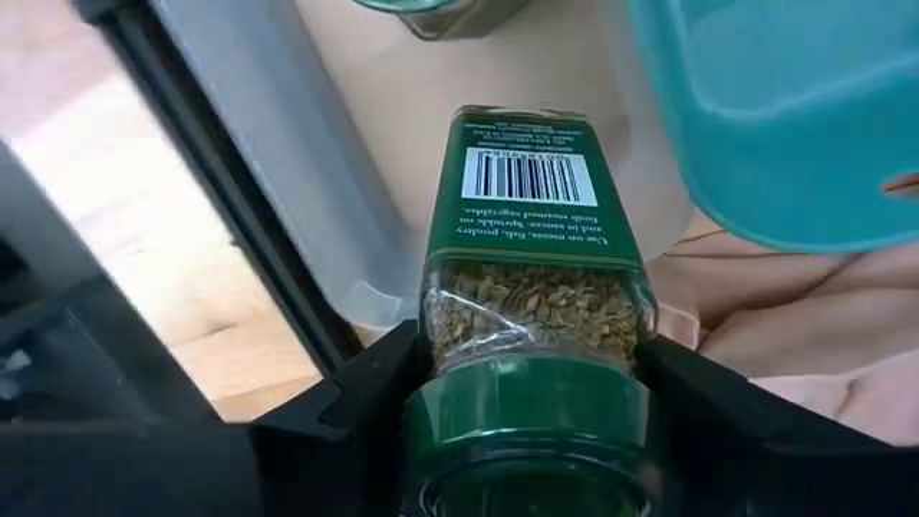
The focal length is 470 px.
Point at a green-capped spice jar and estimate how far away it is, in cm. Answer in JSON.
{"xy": [527, 424], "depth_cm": 6.2}
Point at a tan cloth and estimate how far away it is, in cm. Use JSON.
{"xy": [801, 318], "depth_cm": 19.2}
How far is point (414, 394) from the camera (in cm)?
7.5
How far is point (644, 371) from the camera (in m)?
0.088
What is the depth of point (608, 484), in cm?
6.6
